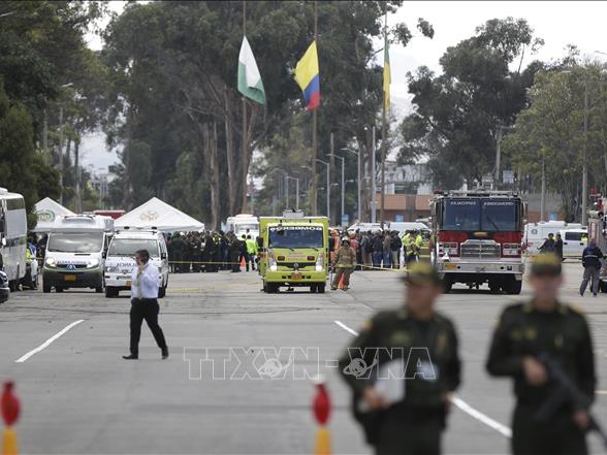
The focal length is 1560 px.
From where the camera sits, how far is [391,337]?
873cm

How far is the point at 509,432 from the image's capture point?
14.9 meters

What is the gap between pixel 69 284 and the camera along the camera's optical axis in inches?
1859

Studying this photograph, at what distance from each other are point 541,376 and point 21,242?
38881 mm

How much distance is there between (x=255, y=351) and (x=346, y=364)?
49.6 ft

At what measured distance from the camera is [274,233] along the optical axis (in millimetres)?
47692

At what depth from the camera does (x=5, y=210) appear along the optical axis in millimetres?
42473

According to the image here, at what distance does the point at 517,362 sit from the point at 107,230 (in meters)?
45.1

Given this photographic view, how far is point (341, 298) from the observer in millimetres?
42840

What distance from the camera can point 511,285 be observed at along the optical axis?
45849 mm

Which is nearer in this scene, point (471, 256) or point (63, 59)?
point (471, 256)

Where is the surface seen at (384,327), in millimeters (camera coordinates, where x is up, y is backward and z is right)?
(-562, -8748, 454)

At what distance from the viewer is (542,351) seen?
896 centimetres

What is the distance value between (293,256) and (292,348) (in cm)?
2200

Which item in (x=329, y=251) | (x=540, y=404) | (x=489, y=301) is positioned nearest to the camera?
(x=540, y=404)

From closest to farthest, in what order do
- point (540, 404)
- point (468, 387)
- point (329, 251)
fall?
point (540, 404) → point (468, 387) → point (329, 251)

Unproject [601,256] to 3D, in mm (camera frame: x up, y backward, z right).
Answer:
(-834, -44963, 8590)

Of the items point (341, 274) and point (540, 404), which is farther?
point (341, 274)

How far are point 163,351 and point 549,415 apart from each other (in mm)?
14643

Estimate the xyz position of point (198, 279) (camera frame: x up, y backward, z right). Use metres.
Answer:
(-2.02, -61.21, -4.11)

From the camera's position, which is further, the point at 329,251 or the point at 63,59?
the point at 63,59

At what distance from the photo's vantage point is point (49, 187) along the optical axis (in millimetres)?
61294

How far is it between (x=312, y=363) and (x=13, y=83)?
35.7 metres
